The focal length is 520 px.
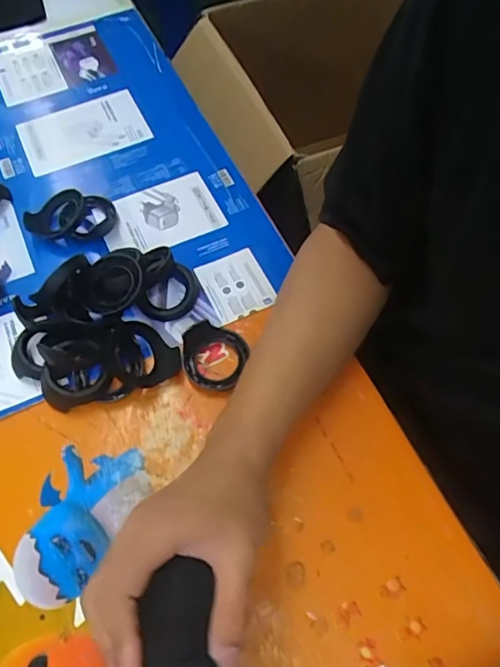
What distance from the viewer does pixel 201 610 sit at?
0.313m

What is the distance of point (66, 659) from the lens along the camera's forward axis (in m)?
0.372

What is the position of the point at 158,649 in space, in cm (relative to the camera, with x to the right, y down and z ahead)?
(-5.2, 18.1, 29.7)

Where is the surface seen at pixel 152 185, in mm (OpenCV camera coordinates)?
(-114, -172, 603)

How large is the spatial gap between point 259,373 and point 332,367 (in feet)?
0.231

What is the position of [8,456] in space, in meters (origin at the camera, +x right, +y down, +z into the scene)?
(-0.208, 0.106, 0.447)

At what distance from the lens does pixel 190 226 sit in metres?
0.569

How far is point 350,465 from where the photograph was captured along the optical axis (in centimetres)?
43.9

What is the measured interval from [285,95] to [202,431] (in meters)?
0.823

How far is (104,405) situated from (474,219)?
339 millimetres

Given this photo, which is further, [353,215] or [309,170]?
[309,170]

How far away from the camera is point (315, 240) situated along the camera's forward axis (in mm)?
470

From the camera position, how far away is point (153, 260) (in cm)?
53.4

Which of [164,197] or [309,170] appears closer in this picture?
[164,197]

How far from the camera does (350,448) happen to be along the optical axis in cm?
44.4

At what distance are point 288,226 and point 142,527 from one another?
0.493 m

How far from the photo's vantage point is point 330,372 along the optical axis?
0.443m

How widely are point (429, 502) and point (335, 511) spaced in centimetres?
7.7

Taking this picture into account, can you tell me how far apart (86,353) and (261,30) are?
729 millimetres

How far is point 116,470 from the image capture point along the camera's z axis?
44.0 cm

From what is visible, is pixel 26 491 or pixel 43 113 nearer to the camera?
pixel 26 491

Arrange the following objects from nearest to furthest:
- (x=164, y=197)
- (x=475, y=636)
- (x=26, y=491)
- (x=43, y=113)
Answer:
(x=475, y=636)
(x=26, y=491)
(x=164, y=197)
(x=43, y=113)

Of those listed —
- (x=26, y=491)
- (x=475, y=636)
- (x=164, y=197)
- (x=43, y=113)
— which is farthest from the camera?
(x=43, y=113)
